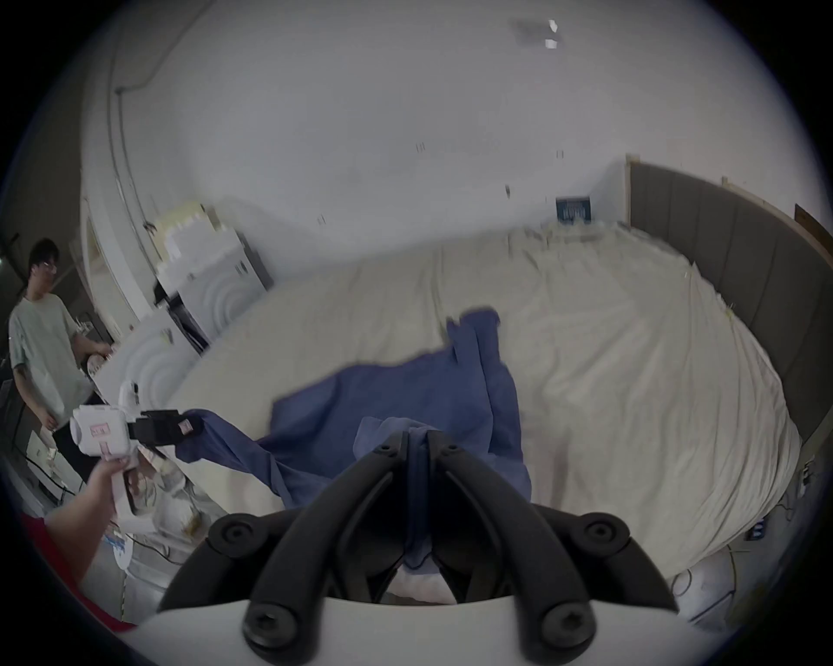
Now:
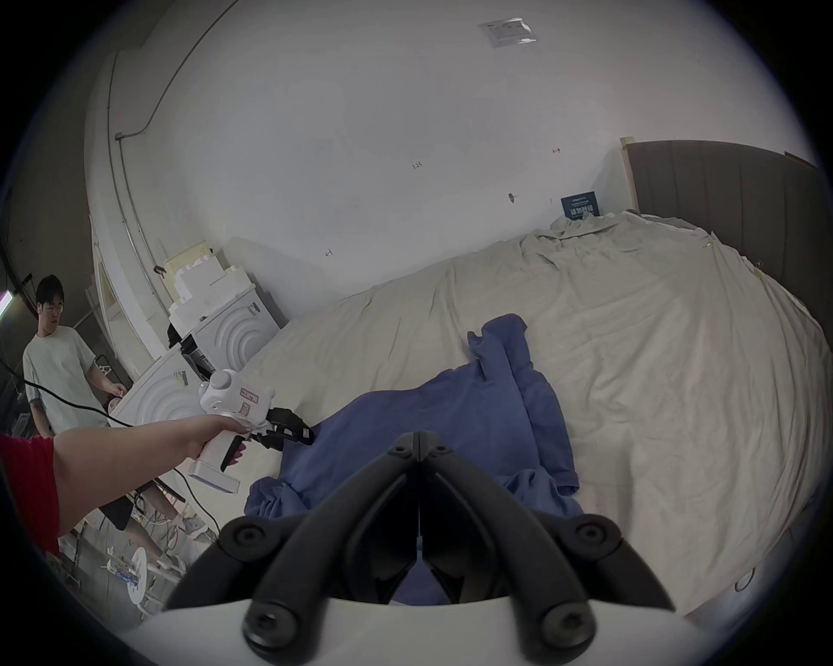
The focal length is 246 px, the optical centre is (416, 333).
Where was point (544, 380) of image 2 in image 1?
[506, 371]
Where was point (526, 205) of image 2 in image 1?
[521, 200]
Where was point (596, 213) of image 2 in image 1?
[588, 219]
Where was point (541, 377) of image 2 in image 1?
[504, 368]
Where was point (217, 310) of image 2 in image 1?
[205, 268]
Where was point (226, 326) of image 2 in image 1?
[213, 285]
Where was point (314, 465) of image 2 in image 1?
[302, 425]
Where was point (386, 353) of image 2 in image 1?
[371, 327]
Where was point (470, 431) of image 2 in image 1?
[439, 406]
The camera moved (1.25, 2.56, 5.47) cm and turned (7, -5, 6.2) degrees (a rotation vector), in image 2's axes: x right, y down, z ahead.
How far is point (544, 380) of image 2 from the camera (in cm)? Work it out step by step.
Match in image 1: (506, 371)
Lens distortion: too large to triangulate
Estimated depth ≈ 32.1 cm
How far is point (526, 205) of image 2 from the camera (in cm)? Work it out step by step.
Match in image 1: (521, 200)
Lens distortion: too large to triangulate
Estimated depth ≈ 92.7 cm
